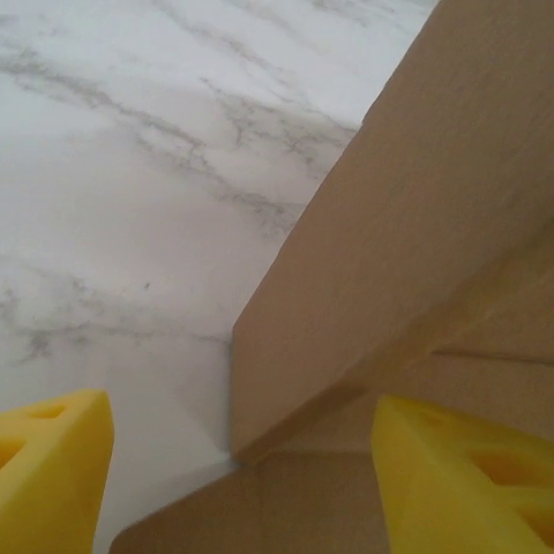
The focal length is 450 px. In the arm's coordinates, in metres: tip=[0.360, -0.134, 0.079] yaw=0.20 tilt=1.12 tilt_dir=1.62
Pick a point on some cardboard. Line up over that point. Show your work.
Cardboard: at (468, 191)
Where the gripper would land: (182, 472)
Error right in the image ≈ 0.016 m
Error up in the image ≈ 0.018 m
Image right, in the arm's axes = (cos(yaw), sin(yaw)) = (cos(0.20), sin(0.20)) = (0.980, 0.199)
Image up, in the arm's axes = (-sin(yaw), cos(yaw)) = (-0.199, 0.980)
Move = error right × image right + error up × image up = 0.016 × (0.980, 0.199) + 0.018 × (-0.199, 0.980) = (0.012, 0.021) m
Goal = tip + move = (0.360, -0.134) + (0.012, 0.021) = (0.372, -0.113) m
Distance to move = √(0.012² + 0.021²) = 0.024 m
Already lined up (within 0.02 m)? 0.024 ≥ 0.02, so no
